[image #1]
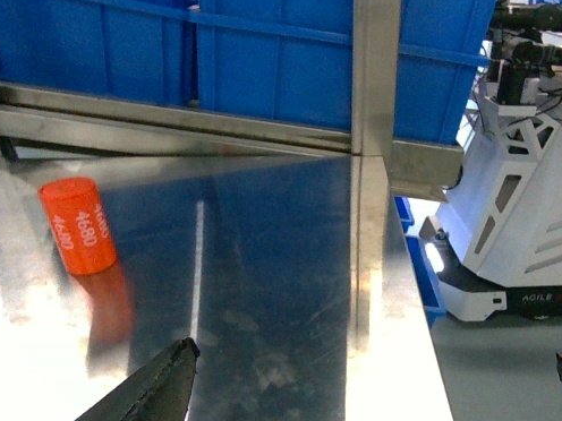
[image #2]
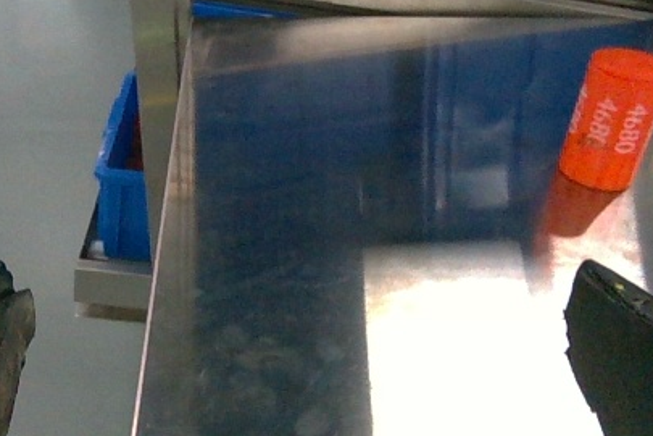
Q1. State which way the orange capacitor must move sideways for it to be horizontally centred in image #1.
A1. Right

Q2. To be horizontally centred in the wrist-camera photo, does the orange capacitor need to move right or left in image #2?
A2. Left

